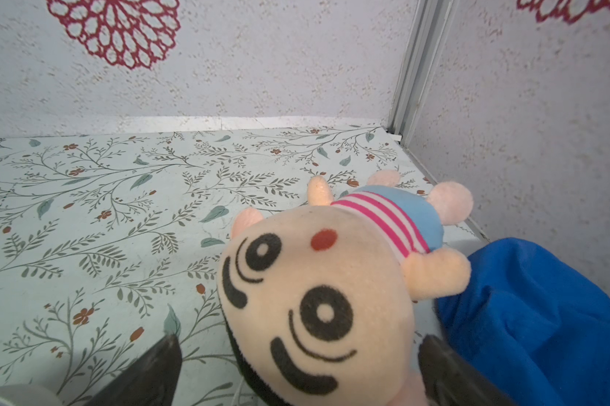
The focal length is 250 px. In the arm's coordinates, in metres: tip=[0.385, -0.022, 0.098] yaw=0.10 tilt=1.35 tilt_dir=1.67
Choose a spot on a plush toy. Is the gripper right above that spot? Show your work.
Plush toy: at (294, 292)
Where the gripper would land: (302, 362)
Offset right in the image ≈ -0.004 m
Offset up in the image ≈ 0.022 m
Image right, in the arm's axes = (cos(yaw), sin(yaw)) = (cos(0.10), sin(0.10)) = (0.995, 0.100)
Image up, in the arm's axes = (-sin(yaw), cos(yaw)) = (-0.100, 0.995)
Move = offset right × image right + offset up × image up = -0.004 × (0.995, 0.100) + 0.022 × (-0.100, 0.995) = (-0.006, 0.021) m
Goal = tip + move = (0.385, -0.022) + (-0.006, 0.021) = (0.379, -0.001) m
Length of the move = √((-0.006)² + 0.021²) = 0.022 m
Lined up (within 0.02 m)? 0.022 ≥ 0.02, so no
